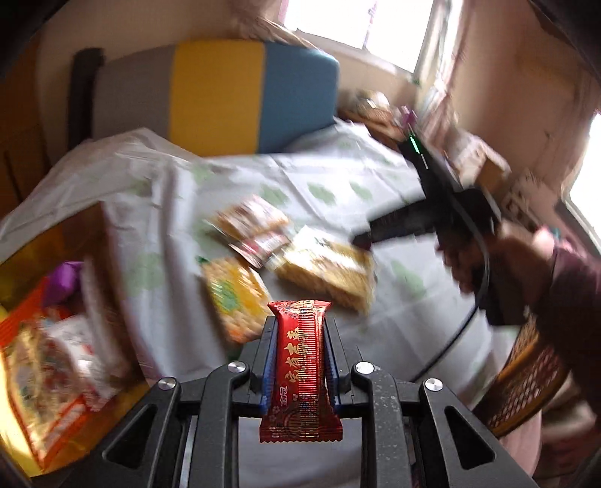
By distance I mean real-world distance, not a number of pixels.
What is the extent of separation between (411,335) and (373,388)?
19.7cm

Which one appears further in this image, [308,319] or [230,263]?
[230,263]

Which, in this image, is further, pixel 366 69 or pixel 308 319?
pixel 366 69

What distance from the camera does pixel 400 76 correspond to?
113.5 centimetres

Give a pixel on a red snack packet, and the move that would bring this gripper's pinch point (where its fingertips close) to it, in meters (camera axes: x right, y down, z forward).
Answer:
[300,371], offset (0.001, 0.011, -0.041)

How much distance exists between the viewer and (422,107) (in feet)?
4.104

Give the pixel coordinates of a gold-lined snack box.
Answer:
[45, 330]

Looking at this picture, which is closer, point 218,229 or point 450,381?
point 450,381

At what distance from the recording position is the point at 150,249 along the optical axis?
238 millimetres

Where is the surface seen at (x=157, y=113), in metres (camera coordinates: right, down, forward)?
(-0.559, -0.590, 0.647)

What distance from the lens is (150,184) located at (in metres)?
0.321

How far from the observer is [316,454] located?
0.432 ft

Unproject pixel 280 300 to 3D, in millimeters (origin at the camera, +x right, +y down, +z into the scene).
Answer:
(-18, 39, 228)

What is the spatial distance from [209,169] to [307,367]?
0.401 meters

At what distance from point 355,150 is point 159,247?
81.2 cm

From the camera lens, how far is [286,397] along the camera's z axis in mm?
83

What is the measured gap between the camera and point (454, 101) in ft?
3.950

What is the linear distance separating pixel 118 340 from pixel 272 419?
0.468 ft

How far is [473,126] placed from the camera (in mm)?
1447
